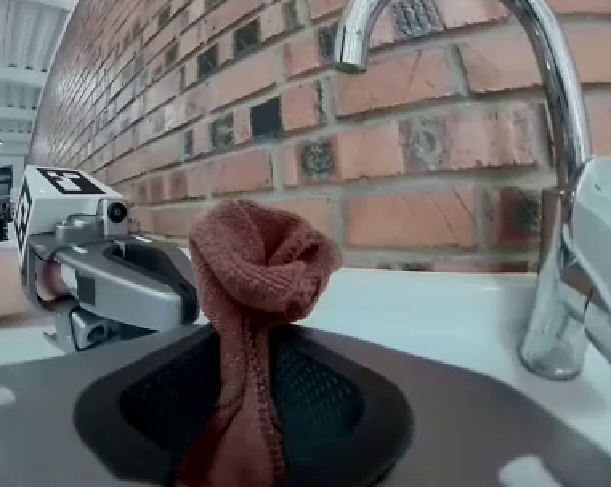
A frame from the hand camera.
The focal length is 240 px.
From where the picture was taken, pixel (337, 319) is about 22.6 cm away.
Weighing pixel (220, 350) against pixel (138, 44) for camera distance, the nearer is pixel (220, 350).
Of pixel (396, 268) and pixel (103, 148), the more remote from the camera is pixel (103, 148).
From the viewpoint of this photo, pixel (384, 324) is 20.9 cm away.
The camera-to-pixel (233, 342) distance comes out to 9.8 cm.
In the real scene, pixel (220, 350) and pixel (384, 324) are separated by 15.3 cm, point to point.
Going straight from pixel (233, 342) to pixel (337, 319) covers 14.4 cm.
